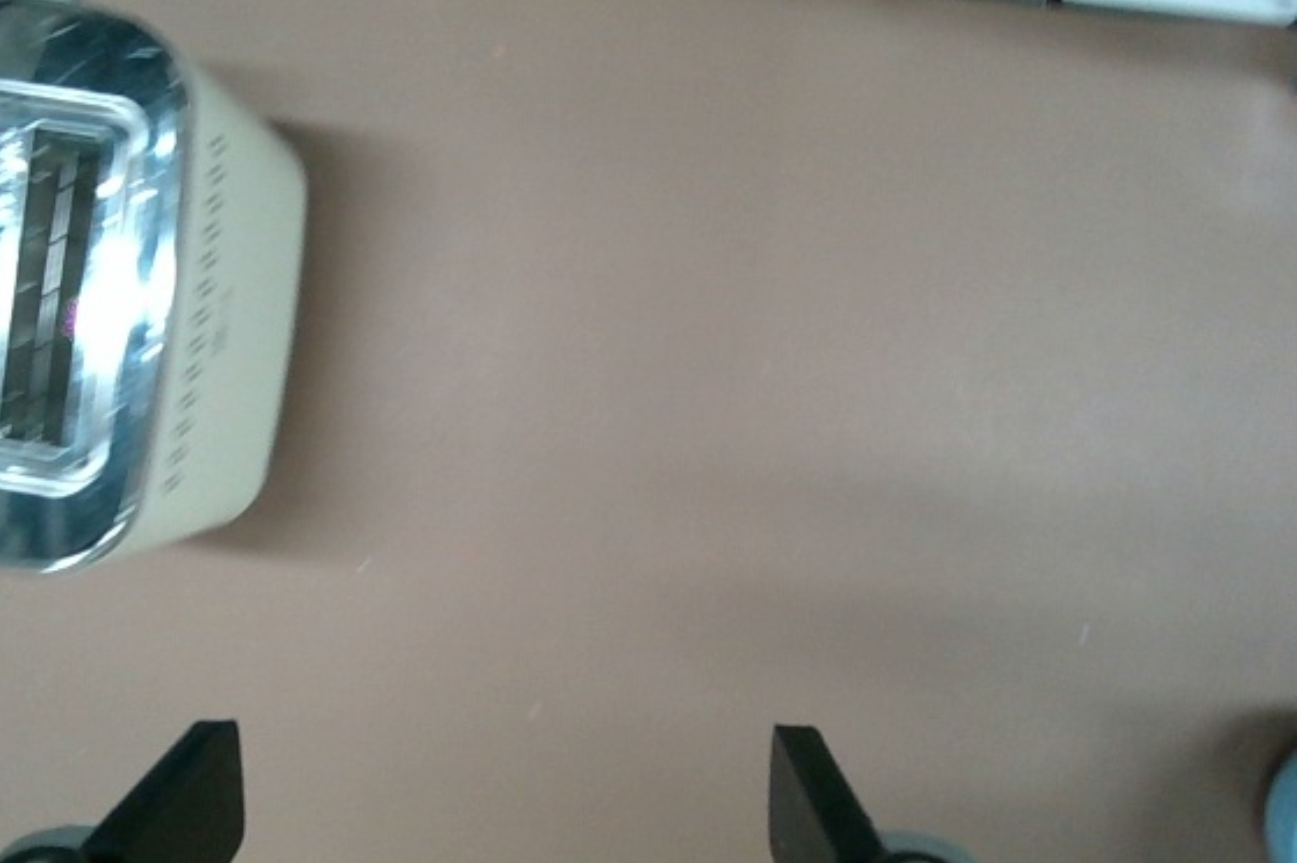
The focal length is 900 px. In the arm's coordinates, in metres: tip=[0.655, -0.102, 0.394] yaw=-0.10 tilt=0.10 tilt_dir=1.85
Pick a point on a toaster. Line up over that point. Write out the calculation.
Toaster: at (47, 325)
Where the gripper would land: (571, 543)
Error right in the image ≈ -0.229 m
Error up in the image ≈ 0.120 m
Image right, in the arm's axes = (cos(yaw), sin(yaw)) = (cos(-0.10), sin(-0.10)) = (0.995, -0.100)
Image up, in the arm's axes = (-sin(yaw), cos(yaw)) = (0.100, 0.995)
Move = error right · image right + error up · image up = -0.229 · (0.995, -0.100) + 0.120 · (0.100, 0.995) = (-0.216, 0.142) m
Goal = tip + move = (0.655, -0.102) + (-0.216, 0.142) = (0.439, 0.040) m
Distance to move = √((-0.216)² + 0.142²) = 0.258 m
Already lined up (within 0.02 m)? 0.258 ≥ 0.02, so no
